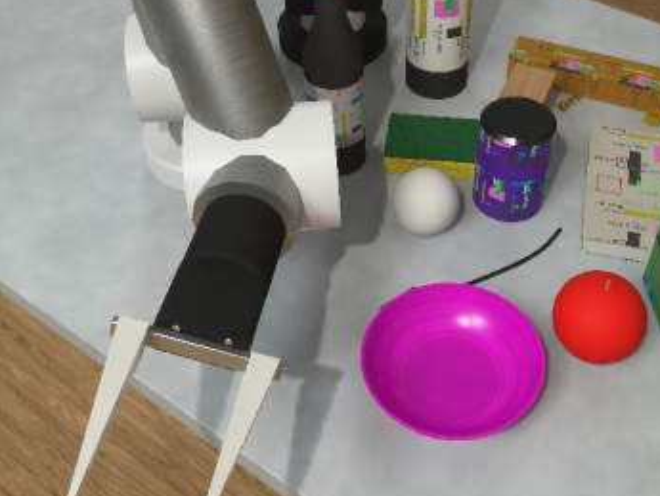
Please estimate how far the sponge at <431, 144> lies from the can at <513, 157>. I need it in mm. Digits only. 130
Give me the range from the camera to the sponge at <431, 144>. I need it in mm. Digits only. 849
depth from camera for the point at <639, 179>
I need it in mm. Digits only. 809
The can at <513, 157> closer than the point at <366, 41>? yes
